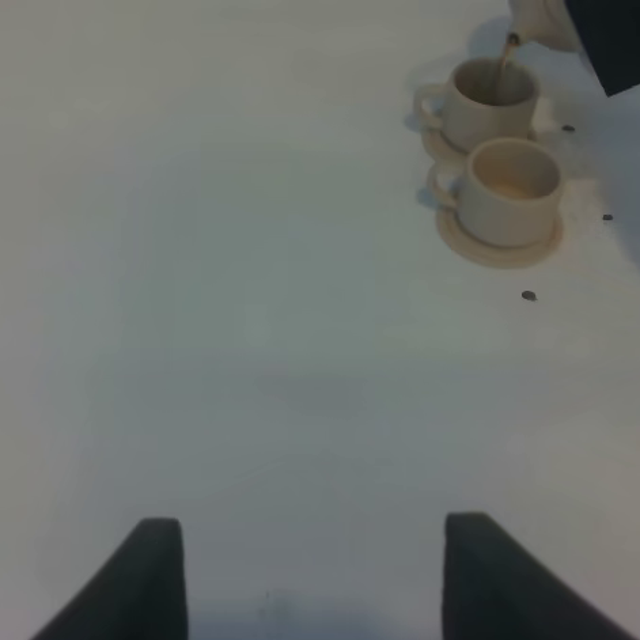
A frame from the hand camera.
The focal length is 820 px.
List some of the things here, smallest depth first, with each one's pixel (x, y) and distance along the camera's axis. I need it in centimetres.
- beige saucer: [469, 247], 40.0 cm
- beige cup: [510, 193], 40.2 cm
- beige cup: [477, 110], 40.9 cm
- beige saucer: [436, 146], 43.9 cm

